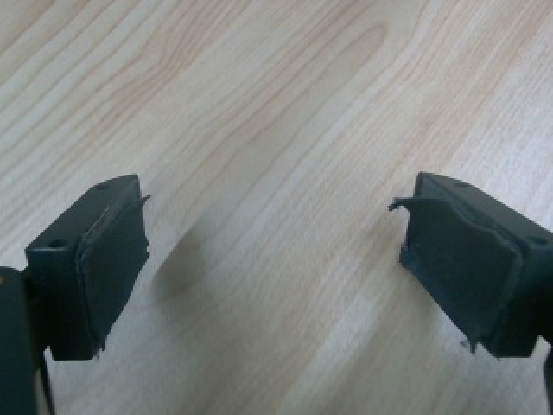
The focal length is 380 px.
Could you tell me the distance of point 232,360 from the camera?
0.099 meters

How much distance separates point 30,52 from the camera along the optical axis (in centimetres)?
14.0

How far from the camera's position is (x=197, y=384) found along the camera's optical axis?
97 mm

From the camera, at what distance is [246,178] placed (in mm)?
118

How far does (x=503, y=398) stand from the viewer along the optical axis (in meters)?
0.095

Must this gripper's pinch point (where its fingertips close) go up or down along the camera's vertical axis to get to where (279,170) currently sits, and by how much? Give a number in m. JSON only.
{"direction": "up", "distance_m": 0.018}

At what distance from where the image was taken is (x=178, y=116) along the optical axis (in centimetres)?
12.7

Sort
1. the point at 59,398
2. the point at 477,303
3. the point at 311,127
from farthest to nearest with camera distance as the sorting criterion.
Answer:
the point at 311,127
the point at 59,398
the point at 477,303

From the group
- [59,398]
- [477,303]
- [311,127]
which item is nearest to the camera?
[477,303]

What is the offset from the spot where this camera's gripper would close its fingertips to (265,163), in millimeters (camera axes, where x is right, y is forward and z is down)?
(-6, 6, -20)

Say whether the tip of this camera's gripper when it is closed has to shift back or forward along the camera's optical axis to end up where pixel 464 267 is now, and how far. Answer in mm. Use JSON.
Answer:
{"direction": "back", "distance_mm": 34}

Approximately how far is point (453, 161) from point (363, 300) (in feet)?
0.168

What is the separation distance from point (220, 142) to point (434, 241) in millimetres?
71

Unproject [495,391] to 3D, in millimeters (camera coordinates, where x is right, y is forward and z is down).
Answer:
(54, 96, 45)

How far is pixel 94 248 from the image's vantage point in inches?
2.76

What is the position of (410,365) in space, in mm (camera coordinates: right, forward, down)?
(34, 98, 40)

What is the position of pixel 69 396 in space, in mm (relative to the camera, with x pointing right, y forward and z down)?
(-56, 97, 51)

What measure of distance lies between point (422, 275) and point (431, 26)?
0.302 ft

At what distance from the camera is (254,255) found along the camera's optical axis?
10.9 cm

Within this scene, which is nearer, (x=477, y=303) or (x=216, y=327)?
(x=477, y=303)

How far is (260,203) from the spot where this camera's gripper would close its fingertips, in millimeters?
11

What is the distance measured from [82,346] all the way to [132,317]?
0.118 ft

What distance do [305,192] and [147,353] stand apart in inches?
2.54

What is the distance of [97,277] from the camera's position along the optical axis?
0.071m

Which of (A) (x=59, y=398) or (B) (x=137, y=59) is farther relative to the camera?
(B) (x=137, y=59)

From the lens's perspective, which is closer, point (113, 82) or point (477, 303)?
point (477, 303)
